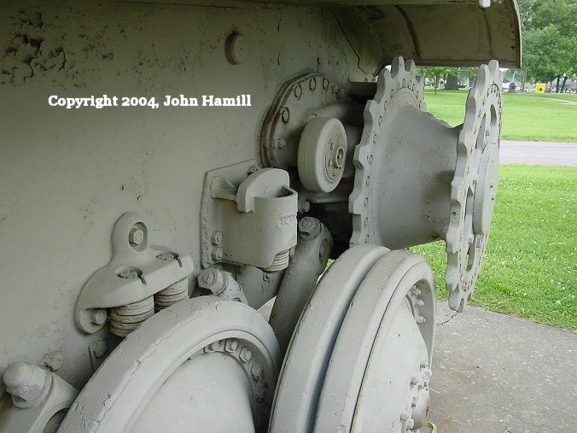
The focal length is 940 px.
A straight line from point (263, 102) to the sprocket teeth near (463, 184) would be 0.53 m long.
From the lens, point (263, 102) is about 2.31 m away.
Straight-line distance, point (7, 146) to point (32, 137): 0.05 m.
